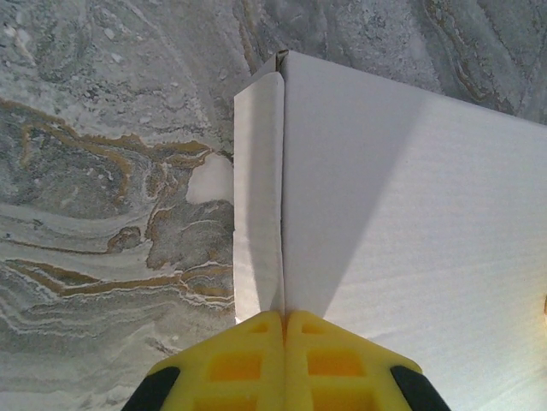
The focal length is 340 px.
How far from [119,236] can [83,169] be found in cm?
2.1

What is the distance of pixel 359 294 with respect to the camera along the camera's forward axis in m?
0.115

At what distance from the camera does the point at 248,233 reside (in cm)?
10.7

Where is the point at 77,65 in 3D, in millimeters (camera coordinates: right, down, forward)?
(-56, -39, 93)

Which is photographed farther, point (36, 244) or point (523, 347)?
point (523, 347)

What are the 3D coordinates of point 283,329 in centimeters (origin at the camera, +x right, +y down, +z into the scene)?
(0.1, 3.0, 8.2)

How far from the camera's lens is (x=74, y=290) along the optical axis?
0.304 ft

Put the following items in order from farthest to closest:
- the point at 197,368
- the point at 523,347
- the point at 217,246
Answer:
1. the point at 523,347
2. the point at 217,246
3. the point at 197,368

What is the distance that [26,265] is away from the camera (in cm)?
8.7

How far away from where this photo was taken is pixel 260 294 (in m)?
0.101

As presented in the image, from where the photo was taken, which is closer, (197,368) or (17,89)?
(197,368)

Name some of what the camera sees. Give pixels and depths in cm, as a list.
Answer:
- box (410, 214): 12.9 cm

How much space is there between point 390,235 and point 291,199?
4.9 cm

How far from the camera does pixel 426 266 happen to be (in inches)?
5.36

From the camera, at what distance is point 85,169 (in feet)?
0.309

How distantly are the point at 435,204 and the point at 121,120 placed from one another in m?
0.120

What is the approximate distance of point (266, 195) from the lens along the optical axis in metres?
0.098

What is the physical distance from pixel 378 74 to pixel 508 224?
10.3 centimetres
